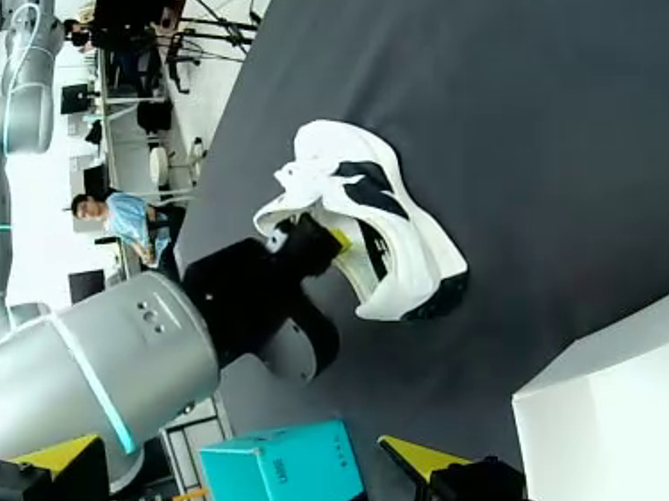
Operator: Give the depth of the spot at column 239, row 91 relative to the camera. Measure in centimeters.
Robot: About 71.5cm.
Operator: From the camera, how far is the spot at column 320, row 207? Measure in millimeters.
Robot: I'd say 397mm.
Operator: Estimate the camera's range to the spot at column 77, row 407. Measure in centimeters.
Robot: Maybe 14.1cm.
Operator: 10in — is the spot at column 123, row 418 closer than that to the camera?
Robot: yep
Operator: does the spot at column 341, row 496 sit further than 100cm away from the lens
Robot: nope
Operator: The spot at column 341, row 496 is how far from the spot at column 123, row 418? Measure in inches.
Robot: 18.0in
